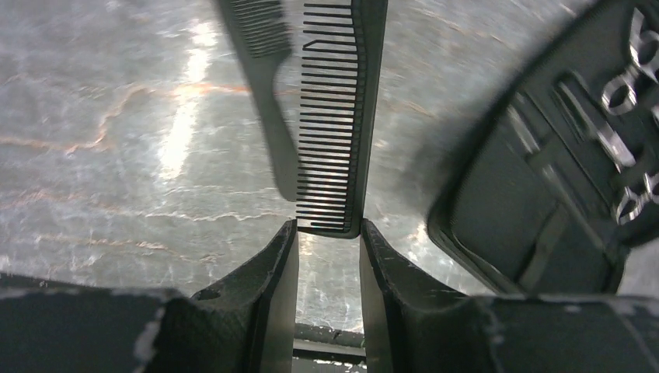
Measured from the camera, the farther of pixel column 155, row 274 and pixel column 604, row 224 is pixel column 604, row 224.
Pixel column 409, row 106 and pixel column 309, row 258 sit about 13 centimetres from each other.
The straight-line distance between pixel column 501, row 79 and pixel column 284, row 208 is 17 centimetres.
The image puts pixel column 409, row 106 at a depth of 22 centimetres.
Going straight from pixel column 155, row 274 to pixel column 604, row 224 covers 36 centimetres.
